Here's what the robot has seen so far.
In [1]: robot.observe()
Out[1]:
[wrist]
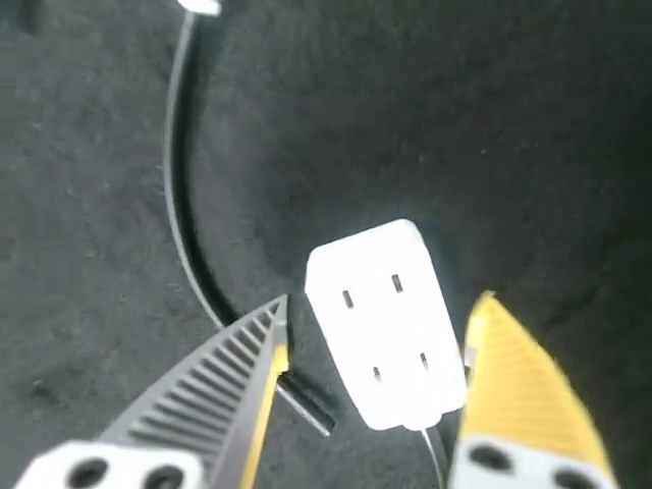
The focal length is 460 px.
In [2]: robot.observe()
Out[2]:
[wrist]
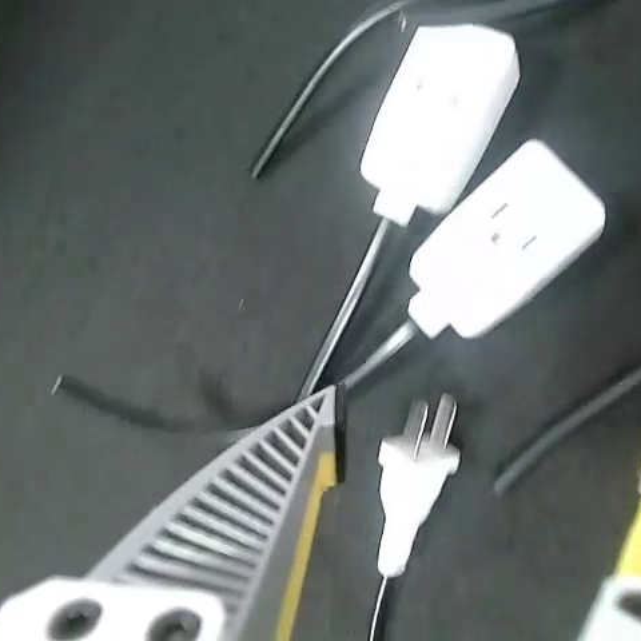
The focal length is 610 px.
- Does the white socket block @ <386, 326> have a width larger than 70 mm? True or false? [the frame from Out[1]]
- false
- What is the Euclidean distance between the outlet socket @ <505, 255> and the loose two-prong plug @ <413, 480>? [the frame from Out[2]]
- around 68 mm
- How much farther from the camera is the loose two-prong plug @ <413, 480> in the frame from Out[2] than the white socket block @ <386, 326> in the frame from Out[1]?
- 58 mm
